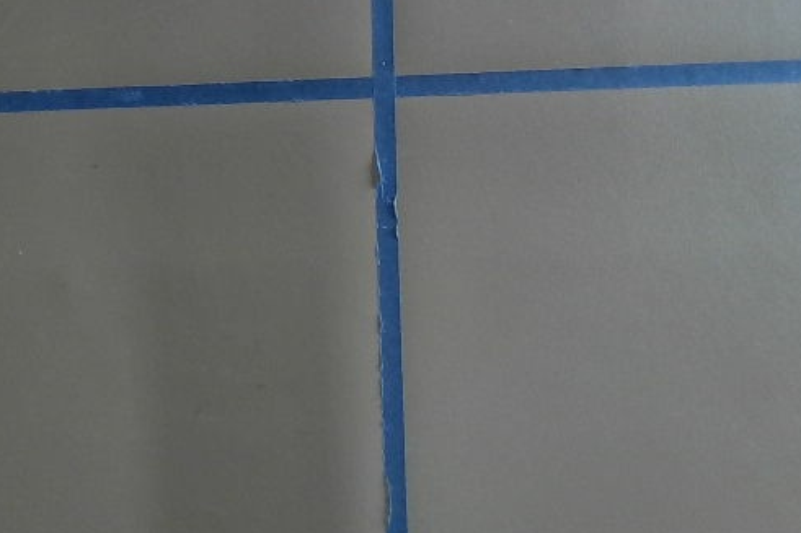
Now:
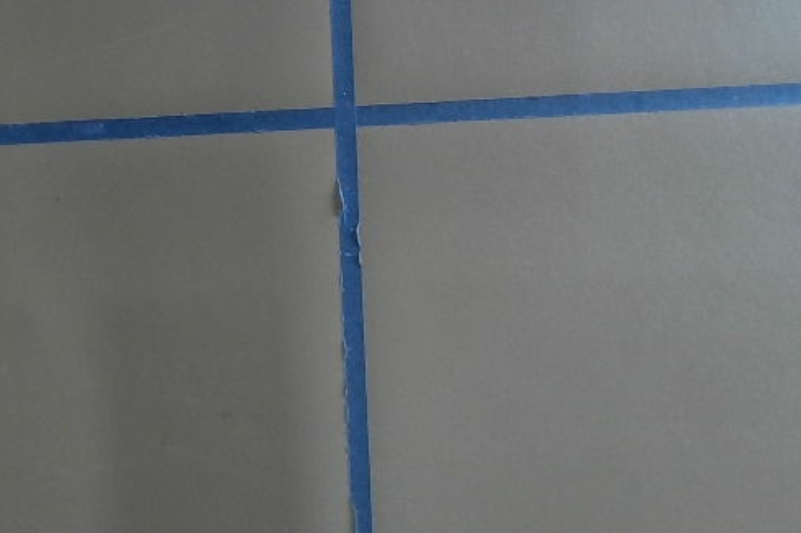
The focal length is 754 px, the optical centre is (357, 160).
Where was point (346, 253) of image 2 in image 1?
[383, 226]
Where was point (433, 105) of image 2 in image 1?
[474, 75]
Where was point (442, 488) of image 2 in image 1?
[477, 466]
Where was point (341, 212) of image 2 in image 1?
[379, 184]
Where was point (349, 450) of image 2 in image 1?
[383, 425]
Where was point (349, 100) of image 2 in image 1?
[389, 70]
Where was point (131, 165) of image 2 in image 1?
[168, 133]
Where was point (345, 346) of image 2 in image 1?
[380, 320]
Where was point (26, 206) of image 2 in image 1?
[64, 172]
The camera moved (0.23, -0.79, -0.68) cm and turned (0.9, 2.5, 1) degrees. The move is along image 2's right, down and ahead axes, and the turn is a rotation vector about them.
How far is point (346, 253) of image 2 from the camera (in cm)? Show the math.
In image 1: (383, 226)
Lens distortion: small
Corrected for the turn = (383, 226) rotated by (-0.9, -2.5, -1) degrees = (351, 238)
Shift in y = 238 - 253 = -15 px
Pixels from centre = 238 - 160 = 78 px
Depth = (focal length * move down - pixels from centre * move ahead) / shift = (754 * (-0.79) - 78 * (-0.68)) / (-15) = (-595.66 - (-53.04)) / (-15) = -542.62 / (-15) = 36.2 cm
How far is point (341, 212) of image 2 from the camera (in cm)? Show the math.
In image 1: (379, 184)
Lens distortion: small
Corrected for the turn = (379, 184) rotated by (-0.9, -2.5, -1) degrees = (347, 196)
Shift in y = 196 - 212 = -16 px
Pixels from centre = 196 - 160 = 36 px
Depth = (focal length * move down - pixels from centre * move ahead) / shift = (754 * (-0.79) - 36 * (-0.68)) / (-16) = (-595.66 - (-24.48)) / (-16) = -571.18 / (-16) = 35.7 cm
